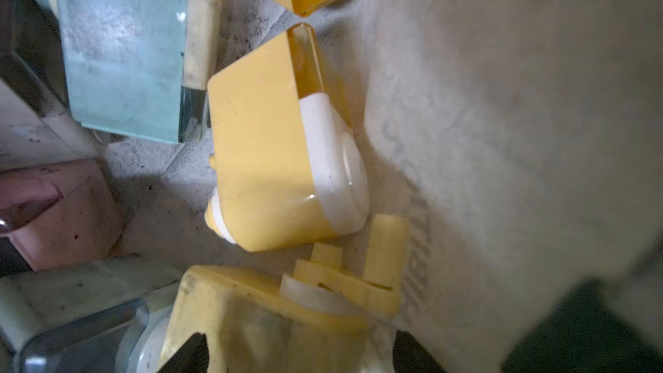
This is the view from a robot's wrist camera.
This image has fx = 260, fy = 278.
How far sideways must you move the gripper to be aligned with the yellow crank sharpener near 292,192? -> 5 mm left
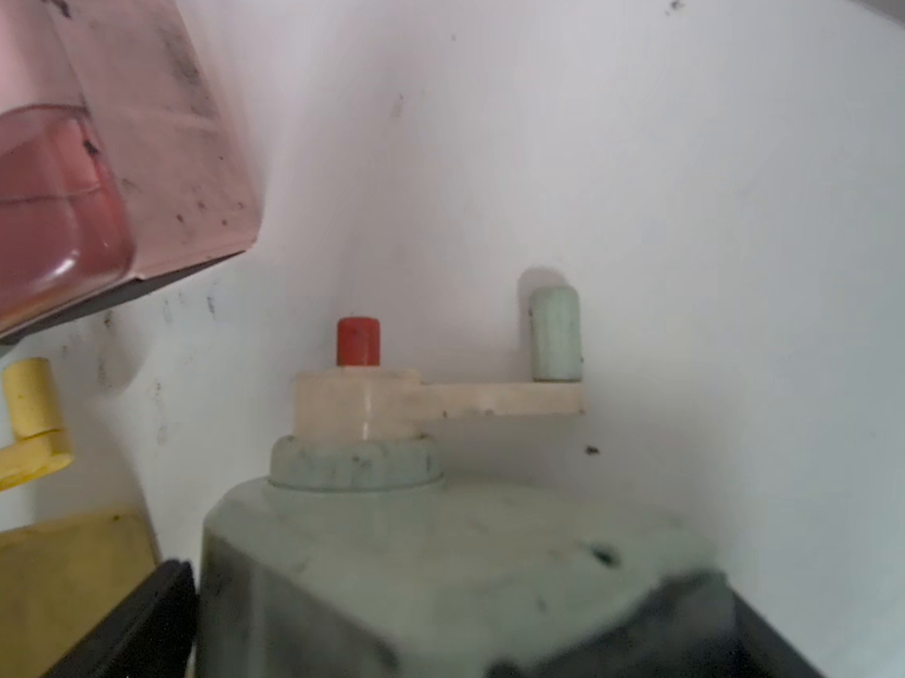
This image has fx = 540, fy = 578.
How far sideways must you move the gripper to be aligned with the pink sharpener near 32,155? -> 78 mm left
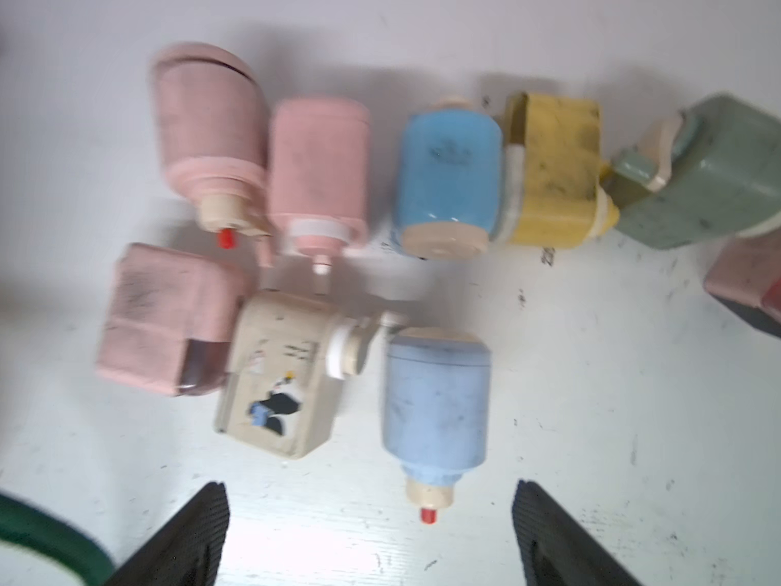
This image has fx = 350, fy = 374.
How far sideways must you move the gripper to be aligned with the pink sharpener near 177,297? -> 112 mm left
